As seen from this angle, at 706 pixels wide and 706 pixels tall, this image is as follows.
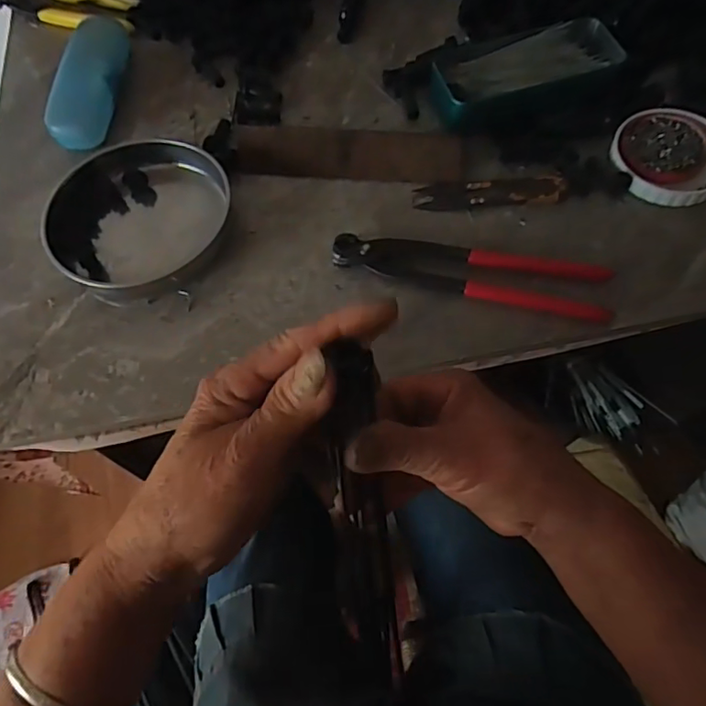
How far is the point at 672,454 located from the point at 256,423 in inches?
43.59

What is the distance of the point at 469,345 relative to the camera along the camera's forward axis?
0.388 meters

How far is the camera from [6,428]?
37.8 centimetres

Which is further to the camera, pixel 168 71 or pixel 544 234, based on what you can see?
pixel 168 71

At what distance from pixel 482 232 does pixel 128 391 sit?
286mm

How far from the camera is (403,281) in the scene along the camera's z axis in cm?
41.3

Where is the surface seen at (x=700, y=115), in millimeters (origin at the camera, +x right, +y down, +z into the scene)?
(290, -199, 464)

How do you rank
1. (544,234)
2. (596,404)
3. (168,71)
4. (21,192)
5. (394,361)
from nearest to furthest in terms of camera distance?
(394,361)
(544,234)
(21,192)
(168,71)
(596,404)

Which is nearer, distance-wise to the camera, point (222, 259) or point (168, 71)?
point (222, 259)

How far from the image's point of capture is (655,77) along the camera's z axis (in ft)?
1.608

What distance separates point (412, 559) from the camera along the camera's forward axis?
1.688ft

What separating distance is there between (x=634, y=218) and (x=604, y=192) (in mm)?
32

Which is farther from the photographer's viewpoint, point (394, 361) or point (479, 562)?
point (479, 562)

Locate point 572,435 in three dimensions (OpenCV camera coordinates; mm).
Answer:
(472, 176, 1193)

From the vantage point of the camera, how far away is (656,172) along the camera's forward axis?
443mm

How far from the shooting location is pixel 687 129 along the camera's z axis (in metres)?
0.456

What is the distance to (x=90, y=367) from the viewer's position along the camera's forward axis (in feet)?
1.304

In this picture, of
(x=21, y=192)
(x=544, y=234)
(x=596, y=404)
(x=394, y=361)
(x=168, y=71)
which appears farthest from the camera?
(x=596, y=404)

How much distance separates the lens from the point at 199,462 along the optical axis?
0.226 meters

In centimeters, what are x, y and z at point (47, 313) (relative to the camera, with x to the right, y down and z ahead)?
(-23.1, -3.0, 42.0)

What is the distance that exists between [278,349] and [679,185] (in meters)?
0.373

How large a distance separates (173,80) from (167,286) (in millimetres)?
240

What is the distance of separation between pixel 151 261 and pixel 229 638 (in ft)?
1.083
